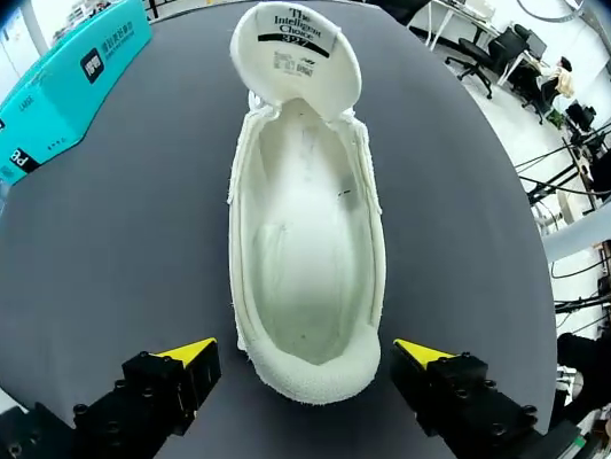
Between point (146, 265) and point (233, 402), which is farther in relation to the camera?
point (146, 265)

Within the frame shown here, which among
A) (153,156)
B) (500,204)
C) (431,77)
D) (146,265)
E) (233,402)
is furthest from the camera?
(431,77)

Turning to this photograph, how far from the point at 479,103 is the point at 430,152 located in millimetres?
2513

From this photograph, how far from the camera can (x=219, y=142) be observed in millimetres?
236

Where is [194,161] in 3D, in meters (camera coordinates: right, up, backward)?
(-0.114, 0.073, -0.226)

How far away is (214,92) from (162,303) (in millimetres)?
264

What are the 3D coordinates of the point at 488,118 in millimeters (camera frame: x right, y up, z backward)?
(1765, 1134, -1673)

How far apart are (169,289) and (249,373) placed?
9.6 centimetres

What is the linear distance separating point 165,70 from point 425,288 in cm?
49.0

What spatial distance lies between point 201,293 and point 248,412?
0.10 meters

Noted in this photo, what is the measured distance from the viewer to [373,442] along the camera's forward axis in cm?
14.2

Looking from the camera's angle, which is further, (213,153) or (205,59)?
(205,59)

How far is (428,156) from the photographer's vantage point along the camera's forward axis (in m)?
0.26

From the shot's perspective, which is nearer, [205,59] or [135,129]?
[135,129]

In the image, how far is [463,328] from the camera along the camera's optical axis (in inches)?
7.32

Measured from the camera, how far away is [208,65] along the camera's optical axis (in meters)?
0.30

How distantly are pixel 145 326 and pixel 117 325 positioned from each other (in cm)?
3.4

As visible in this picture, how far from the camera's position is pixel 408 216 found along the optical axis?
8.77 inches

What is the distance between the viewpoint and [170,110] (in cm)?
25.5

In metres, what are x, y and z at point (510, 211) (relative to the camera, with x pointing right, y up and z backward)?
(0.285, 0.033, -0.247)

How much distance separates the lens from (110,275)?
0.572 feet

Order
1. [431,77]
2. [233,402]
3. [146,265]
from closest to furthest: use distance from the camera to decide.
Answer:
[233,402]
[146,265]
[431,77]

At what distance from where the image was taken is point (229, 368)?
0.524 feet
